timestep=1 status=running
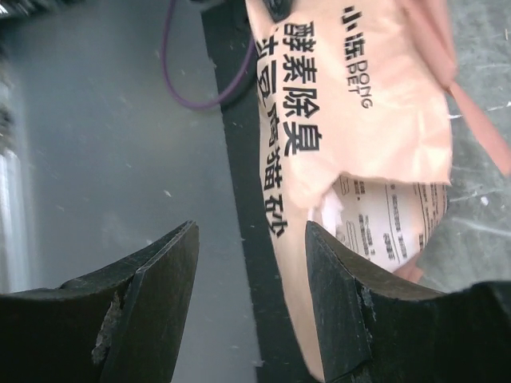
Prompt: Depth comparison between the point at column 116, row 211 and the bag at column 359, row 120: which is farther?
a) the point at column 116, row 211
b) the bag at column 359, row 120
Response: a) the point at column 116, row 211

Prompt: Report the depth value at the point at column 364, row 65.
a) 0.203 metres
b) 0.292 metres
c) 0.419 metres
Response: a) 0.203 metres

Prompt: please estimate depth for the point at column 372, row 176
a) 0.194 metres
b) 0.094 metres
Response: a) 0.194 metres

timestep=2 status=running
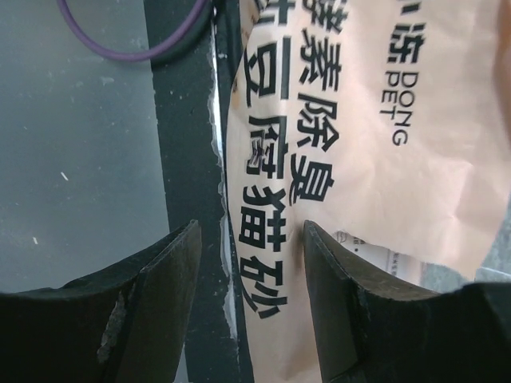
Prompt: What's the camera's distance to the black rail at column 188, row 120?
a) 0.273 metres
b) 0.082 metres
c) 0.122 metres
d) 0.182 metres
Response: a) 0.273 metres

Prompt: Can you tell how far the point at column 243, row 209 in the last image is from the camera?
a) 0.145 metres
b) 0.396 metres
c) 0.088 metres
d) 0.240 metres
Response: a) 0.145 metres

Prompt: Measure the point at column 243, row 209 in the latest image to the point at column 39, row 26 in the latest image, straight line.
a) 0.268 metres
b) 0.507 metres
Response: a) 0.268 metres

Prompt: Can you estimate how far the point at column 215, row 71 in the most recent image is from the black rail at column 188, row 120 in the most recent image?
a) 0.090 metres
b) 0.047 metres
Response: b) 0.047 metres

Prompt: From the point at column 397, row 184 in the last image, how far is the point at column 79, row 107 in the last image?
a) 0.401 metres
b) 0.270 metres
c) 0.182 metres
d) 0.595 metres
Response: b) 0.270 metres

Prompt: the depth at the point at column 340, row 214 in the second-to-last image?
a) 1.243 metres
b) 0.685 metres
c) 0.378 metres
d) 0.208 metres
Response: d) 0.208 metres

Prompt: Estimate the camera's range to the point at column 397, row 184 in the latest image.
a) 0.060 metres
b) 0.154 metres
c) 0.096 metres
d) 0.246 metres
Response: b) 0.154 metres

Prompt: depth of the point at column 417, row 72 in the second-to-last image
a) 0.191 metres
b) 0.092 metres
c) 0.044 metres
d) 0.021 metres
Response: a) 0.191 metres

